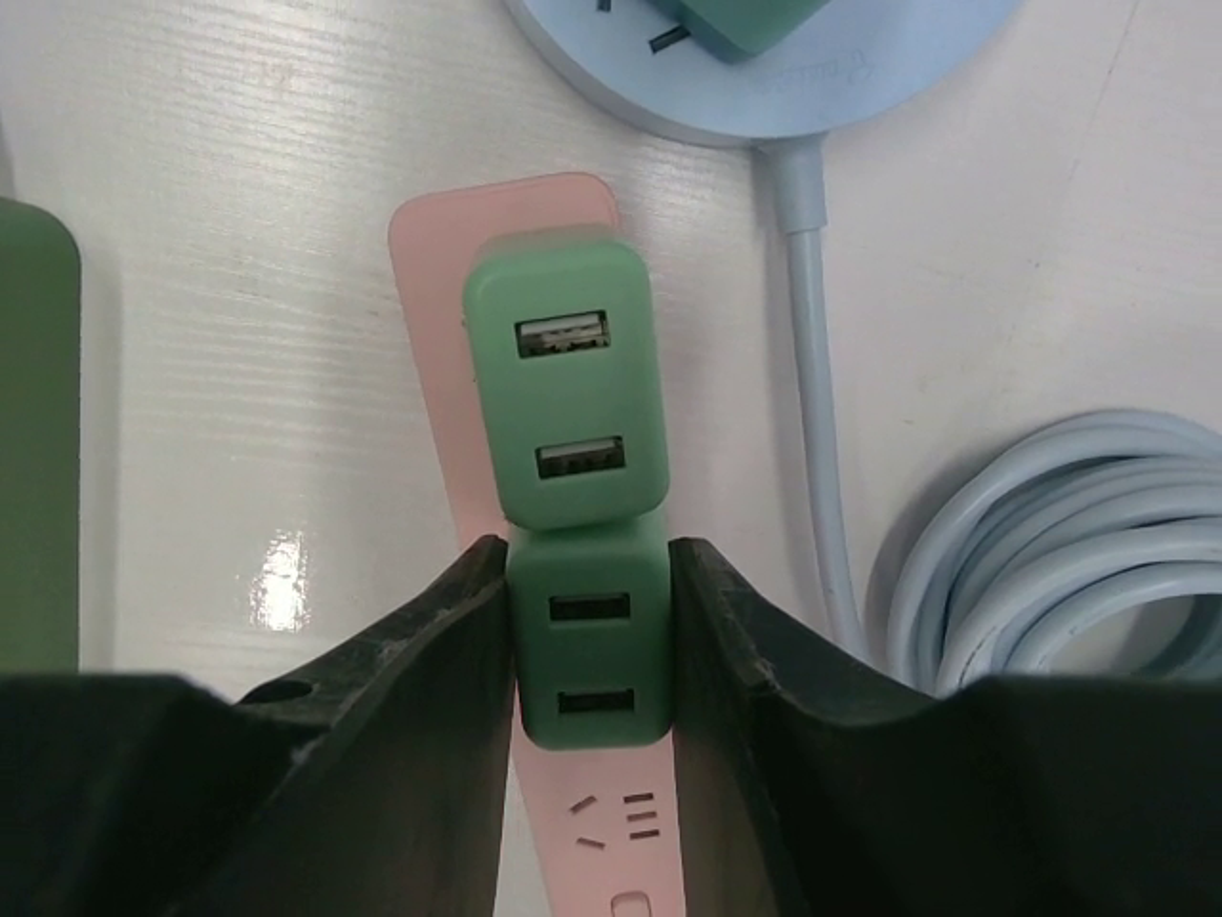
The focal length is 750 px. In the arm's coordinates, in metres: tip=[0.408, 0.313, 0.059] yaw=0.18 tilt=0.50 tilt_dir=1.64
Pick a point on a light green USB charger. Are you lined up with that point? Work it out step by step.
Light green USB charger: pixel (558, 306)
Where the gripper would land: (593, 546)
Error right in the picture ~ -0.007 m
Error up in the picture ~ 0.053 m
Picture right, in the arm's axes = (cos(yaw), sin(yaw)) = (cos(0.18), sin(0.18)) = (0.984, 0.179)
Picture up, in the arm's axes = (-sin(yaw), cos(yaw)) = (-0.179, 0.984)
Move = error right * picture right + error up * picture up = -0.007 * (0.984, 0.179) + 0.053 * (-0.179, 0.984) = (-0.016, 0.051) m
New position = tip + move = (0.408, 0.313) + (-0.016, 0.051) = (0.392, 0.364) m
Length of the move = sqrt((-0.016)**2 + 0.051**2) = 0.053 m
Lined up (within 0.02 m)? 0.053 >= 0.02, so no
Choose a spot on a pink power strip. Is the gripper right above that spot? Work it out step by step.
Pink power strip: pixel (600, 807)
Where the gripper would land: (593, 546)
Error right in the picture ~ 0.002 m
Error up in the picture ~ -0.083 m
Picture right, in the arm's axes = (cos(yaw), sin(yaw)) = (cos(0.18), sin(0.18)) = (0.984, 0.179)
Picture up, in the arm's axes = (-sin(yaw), cos(yaw)) = (-0.179, 0.984)
Move = error right * picture right + error up * picture up = 0.002 * (0.984, 0.179) + (-0.083) * (-0.179, 0.984) = (0.017, -0.081) m
New position = tip + move = (0.408, 0.313) + (0.017, -0.081) = (0.425, 0.232) m
Length of the move = sqrt(0.017**2 + (-0.081)**2) = 0.083 m
Lined up (within 0.02 m)? 0.083 >= 0.02, so no
